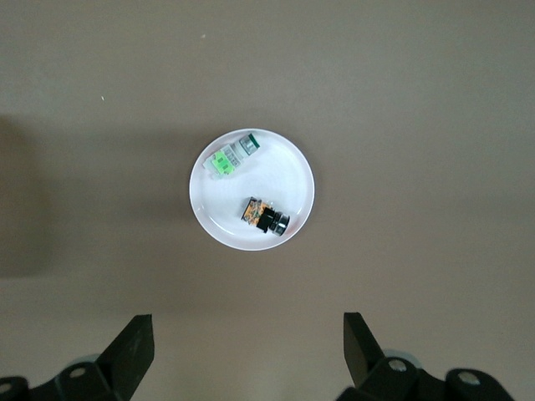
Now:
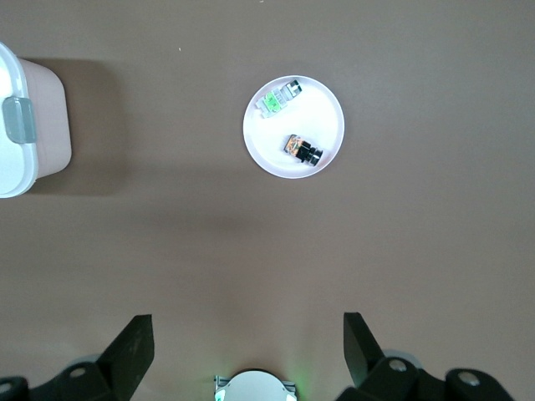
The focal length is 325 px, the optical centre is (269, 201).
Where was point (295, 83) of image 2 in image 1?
[250, 138]
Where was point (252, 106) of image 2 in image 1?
[198, 167]
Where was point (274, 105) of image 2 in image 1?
[226, 167]
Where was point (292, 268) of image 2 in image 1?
[261, 347]
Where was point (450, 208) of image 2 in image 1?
[443, 272]
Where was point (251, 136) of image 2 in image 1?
[200, 203]
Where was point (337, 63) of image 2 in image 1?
[302, 110]
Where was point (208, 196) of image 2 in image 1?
[154, 272]
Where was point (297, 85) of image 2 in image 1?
[252, 141]
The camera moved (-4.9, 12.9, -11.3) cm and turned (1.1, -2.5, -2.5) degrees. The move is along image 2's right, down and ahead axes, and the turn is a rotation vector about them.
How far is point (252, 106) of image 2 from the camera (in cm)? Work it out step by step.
Match in image 1: (198, 167)
Lens distortion: small
With the camera's turn undone = (198, 167) rotated by (-1.1, 2.5, 2.5) degrees = (214, 171)
Shift in y = 171 - 106 = 65 px
Pixels from centre = 171 - 201 = -30 px
Depth = (focal length * move down - pixels from centre * move ahead) / shift = (325 * 12.9 - (-30) * (-11.3)) / 65 = (4192.5 - 339) / 65 = 3853.5 / 65 = 59.3 cm
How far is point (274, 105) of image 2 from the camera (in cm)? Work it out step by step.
Match in image 1: (226, 167)
Lens distortion: small
With the camera's turn undone = (226, 167) rotated by (-1.1, 2.5, 2.5) degrees = (242, 172)
Shift in y = 172 - 105 = 67 px
Pixels from centre = 172 - 201 = -29 px
Depth = (focal length * move down - pixels from centre * move ahead) / shift = (325 * 12.9 - (-29) * (-11.3)) / 67 = (4192.5 - 327.7) / 67 = 3864.8 / 67 = 57.7 cm
